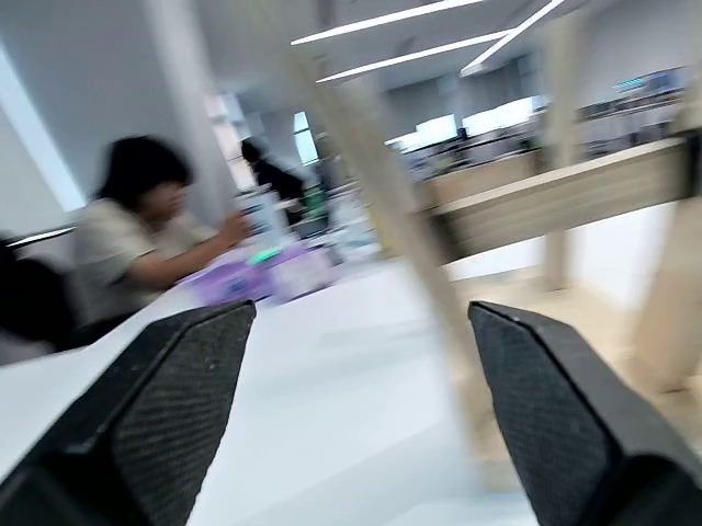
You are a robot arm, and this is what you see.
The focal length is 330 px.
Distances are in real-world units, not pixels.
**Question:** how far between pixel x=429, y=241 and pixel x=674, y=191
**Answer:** Straight line: 0.100 meters.

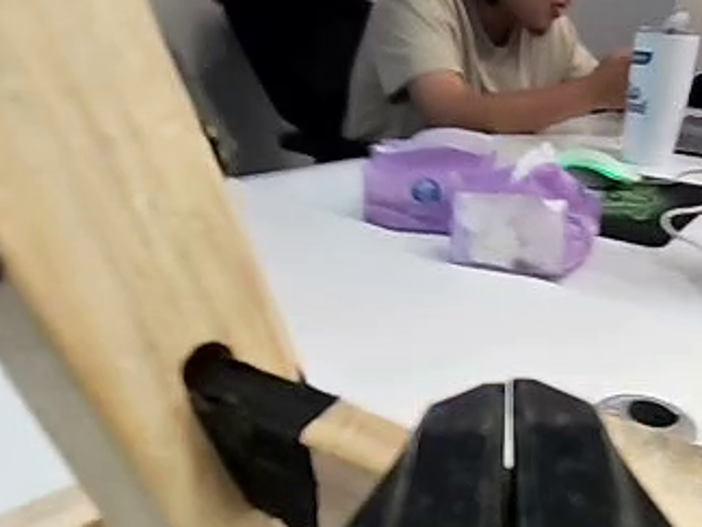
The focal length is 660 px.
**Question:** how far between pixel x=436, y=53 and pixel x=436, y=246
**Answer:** Straight line: 0.690 meters.

